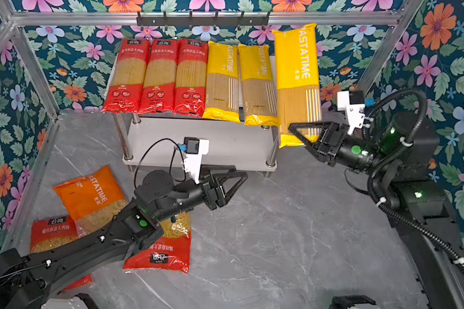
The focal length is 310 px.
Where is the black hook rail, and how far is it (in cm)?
(165, 22), 93.8 cm
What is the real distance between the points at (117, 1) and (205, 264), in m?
0.804
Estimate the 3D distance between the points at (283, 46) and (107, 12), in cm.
56.3
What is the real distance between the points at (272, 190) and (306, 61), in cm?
49.9
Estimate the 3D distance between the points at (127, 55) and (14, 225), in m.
0.655
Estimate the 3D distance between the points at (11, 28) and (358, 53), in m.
1.139
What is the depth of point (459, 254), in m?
0.425
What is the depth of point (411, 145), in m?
0.466
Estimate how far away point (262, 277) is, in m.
0.840
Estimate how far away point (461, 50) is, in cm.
76.2
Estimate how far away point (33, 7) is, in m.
0.939
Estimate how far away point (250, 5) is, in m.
0.936
